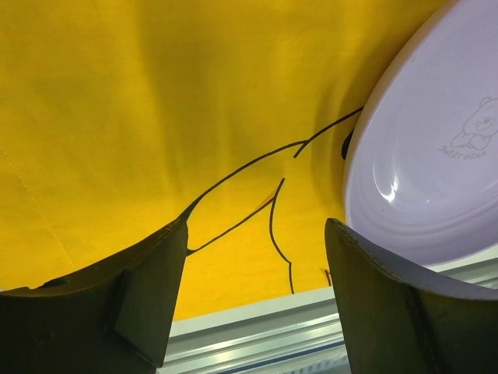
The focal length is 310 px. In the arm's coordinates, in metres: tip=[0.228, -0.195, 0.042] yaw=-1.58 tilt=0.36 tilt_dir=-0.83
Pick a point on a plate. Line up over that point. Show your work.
Plate: pixel (421, 186)
Spot straight below the gripper: (241, 192)
Gap right in the picture ≈ 0.120 m
Gap up in the picture ≈ -0.017 m
Picture right, in the arm's axes = (cos(yaw), sin(yaw)) = (cos(-1.58), sin(-1.58)) = (-0.009, -1.000)
Picture up, in the arm's axes = (-sin(yaw), cos(yaw)) = (1.000, -0.009)
Move = gap right * picture right + gap up * picture up = 0.120 * (-0.009, -1.000) + (-0.017) * (1.000, -0.009) = (-0.018, -0.120) m
Goal = tip + move = (0.228, -0.195) + (-0.018, -0.120) = (0.210, -0.315) m
Length of the move = sqrt((-0.018)^2 + (-0.120)^2) = 0.121 m
Already lined up (within 0.02 m)? 0.121 >= 0.02, so no
